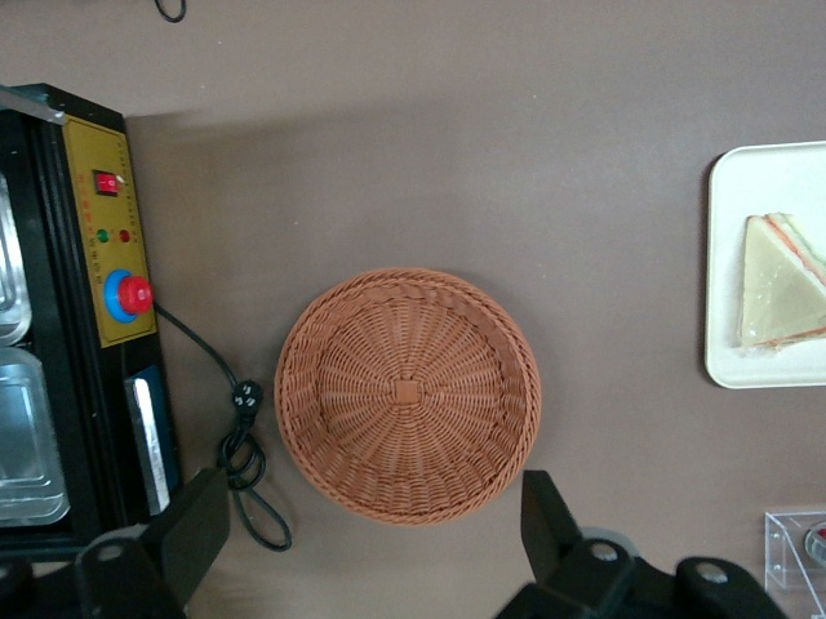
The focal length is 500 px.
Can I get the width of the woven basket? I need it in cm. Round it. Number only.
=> 29
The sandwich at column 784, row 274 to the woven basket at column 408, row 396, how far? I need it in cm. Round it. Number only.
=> 44
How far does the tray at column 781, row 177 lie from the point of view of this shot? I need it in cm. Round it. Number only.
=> 53
